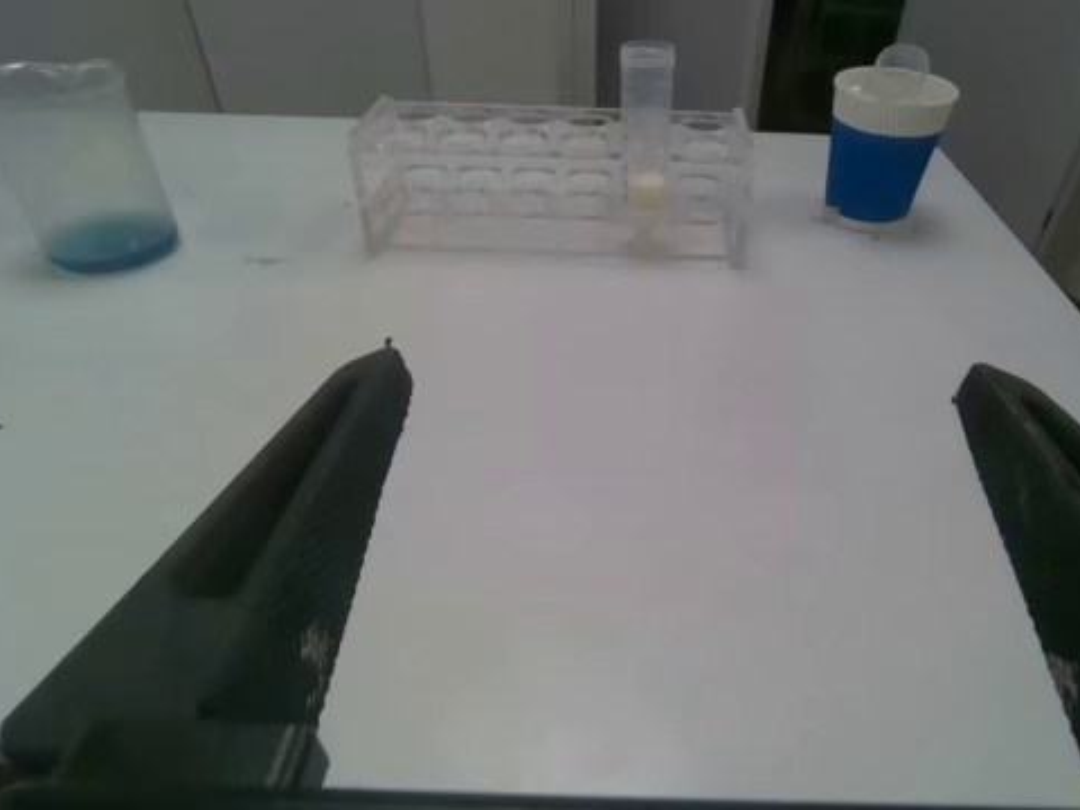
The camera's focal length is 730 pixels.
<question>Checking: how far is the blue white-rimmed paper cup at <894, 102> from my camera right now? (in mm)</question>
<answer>Close to 443 mm.</answer>
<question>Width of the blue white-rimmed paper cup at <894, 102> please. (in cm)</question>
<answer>I'd put it at 6.2 cm.</answer>
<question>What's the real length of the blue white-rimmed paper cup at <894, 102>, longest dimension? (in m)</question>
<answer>Roughly 0.100 m at its longest.</answer>
